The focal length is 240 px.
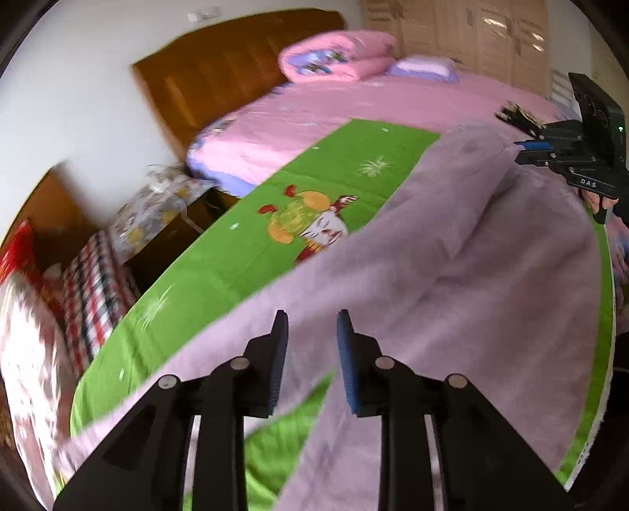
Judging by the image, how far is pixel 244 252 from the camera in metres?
0.31

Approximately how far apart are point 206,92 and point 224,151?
56.7cm

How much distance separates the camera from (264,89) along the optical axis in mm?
1216

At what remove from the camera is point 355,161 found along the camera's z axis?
0.38 m

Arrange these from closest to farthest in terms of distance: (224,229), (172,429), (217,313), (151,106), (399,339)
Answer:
1. (172,429)
2. (399,339)
3. (217,313)
4. (224,229)
5. (151,106)

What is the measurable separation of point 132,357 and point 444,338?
0.37 m

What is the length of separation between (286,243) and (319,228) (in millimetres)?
44

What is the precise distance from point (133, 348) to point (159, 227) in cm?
86.2

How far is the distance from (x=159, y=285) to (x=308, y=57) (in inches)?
54.50

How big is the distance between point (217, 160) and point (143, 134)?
0.66 m

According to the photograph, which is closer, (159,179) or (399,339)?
(399,339)

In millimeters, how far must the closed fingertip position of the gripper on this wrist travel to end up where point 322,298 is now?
71

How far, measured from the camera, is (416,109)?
669mm

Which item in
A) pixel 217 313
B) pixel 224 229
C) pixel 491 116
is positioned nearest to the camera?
pixel 217 313

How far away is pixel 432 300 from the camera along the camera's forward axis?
20.1 cm

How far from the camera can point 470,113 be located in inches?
24.02

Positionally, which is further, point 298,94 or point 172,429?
point 298,94

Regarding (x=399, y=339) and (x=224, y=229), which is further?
(x=224, y=229)

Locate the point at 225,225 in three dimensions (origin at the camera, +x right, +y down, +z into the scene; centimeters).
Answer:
(-13.3, -5.1, 35.2)

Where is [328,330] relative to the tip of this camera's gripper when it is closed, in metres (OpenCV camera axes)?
(0.012, 0.022, 0.056)

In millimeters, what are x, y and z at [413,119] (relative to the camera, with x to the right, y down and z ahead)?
(313, -435, 621)

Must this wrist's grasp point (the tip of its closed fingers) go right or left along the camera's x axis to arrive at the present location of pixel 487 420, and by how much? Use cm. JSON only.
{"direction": "right", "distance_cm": 5.1}

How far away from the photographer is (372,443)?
0.458ft

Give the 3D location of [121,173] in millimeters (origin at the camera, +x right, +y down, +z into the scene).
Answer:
(-1081, -479, 988)

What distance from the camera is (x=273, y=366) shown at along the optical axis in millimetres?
78

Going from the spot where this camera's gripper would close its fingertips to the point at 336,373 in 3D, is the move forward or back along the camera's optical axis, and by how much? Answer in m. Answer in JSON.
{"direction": "forward", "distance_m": 0.049}

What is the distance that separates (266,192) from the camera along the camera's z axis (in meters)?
0.38
